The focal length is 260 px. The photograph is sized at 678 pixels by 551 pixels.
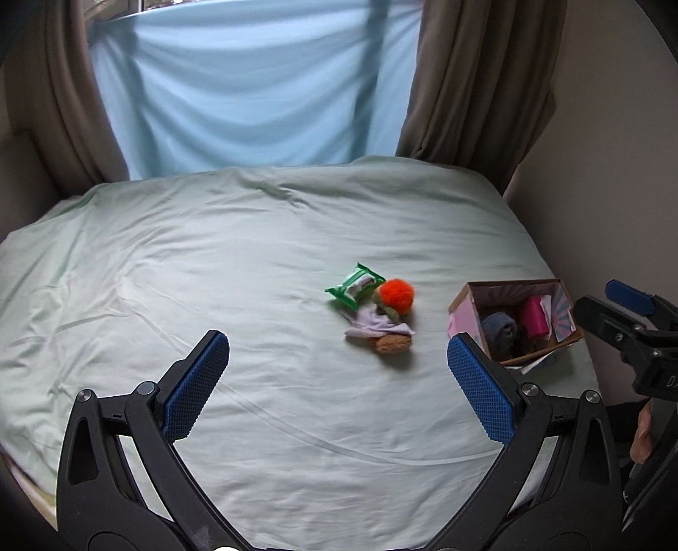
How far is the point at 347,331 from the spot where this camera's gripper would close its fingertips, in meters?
0.352

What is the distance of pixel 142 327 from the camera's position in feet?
1.347

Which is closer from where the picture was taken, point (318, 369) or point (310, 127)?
point (318, 369)

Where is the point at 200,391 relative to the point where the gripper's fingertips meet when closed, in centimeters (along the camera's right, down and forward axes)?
(-5.0, 1.2, -5.2)

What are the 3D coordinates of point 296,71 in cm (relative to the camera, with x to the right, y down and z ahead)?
(-13.4, -65.5, 68.6)

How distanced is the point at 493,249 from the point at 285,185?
2.053 feet

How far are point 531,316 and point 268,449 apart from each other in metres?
0.607

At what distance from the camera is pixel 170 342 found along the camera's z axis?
0.405 metres

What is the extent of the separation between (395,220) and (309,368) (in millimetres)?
444

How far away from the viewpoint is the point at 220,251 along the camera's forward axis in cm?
55.6

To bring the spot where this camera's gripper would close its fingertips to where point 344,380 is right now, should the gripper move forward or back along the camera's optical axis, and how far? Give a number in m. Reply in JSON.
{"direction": "forward", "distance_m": 0.282}

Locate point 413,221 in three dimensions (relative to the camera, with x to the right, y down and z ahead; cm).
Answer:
(21.2, -12.2, 68.1)

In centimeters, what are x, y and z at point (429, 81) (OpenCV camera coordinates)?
(29.0, -57.3, 61.6)

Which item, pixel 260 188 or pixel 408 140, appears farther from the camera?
pixel 408 140

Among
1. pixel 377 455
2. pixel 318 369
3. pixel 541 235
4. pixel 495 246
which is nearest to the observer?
pixel 377 455

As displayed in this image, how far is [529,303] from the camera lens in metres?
0.492

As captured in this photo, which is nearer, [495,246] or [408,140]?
[495,246]

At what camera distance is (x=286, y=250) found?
0.579 metres

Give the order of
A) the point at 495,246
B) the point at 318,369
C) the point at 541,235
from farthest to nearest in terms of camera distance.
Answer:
the point at 541,235, the point at 495,246, the point at 318,369

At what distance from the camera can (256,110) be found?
2.523 ft

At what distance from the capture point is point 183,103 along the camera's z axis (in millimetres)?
668

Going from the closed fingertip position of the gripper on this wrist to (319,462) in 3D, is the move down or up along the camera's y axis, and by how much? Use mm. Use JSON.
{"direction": "down", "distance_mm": 272}

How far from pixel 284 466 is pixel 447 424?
11.22 inches

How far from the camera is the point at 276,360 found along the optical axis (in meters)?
0.423

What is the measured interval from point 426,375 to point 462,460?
0.187 m

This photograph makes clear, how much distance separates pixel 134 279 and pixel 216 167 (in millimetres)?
593

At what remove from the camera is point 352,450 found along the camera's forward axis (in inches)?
13.23
